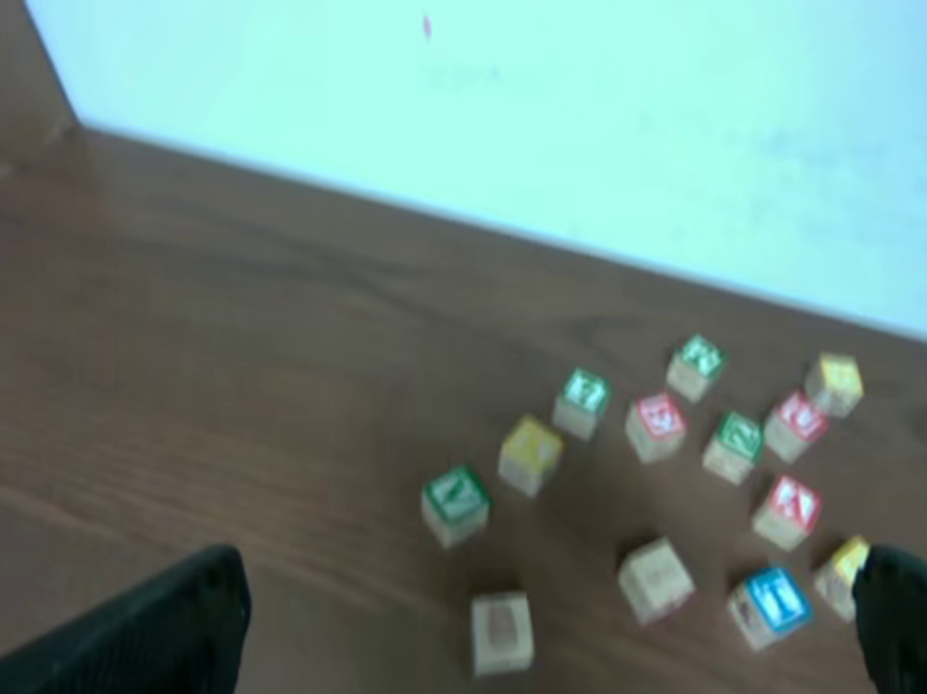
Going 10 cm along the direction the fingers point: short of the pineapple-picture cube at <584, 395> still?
yes
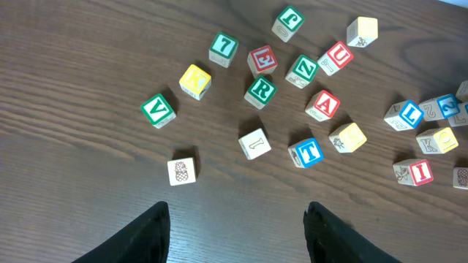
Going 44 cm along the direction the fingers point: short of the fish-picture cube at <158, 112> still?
no
